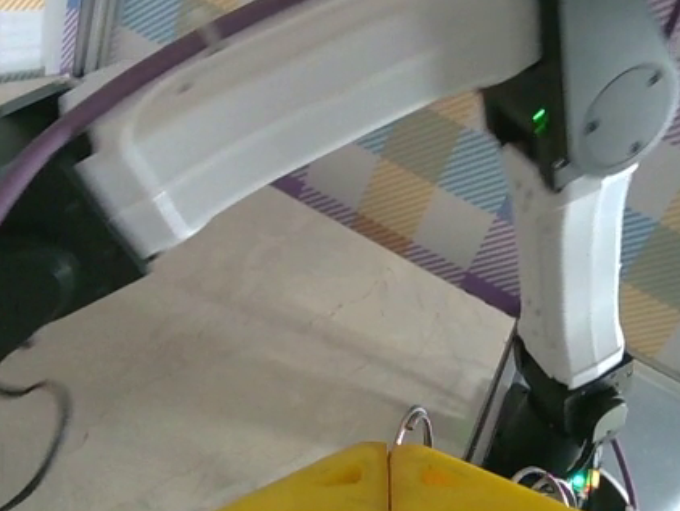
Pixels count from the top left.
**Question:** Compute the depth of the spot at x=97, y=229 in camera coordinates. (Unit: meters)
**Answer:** 0.229 meters.

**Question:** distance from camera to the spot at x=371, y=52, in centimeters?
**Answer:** 23.3 centimeters.

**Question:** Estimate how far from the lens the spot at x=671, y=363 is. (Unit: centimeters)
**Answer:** 78.0 centimeters.

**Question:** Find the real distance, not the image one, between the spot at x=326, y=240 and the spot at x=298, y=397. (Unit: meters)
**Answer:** 0.270 meters.

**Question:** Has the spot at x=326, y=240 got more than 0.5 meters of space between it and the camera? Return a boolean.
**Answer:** True

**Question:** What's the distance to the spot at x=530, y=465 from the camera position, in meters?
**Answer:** 0.506 meters.

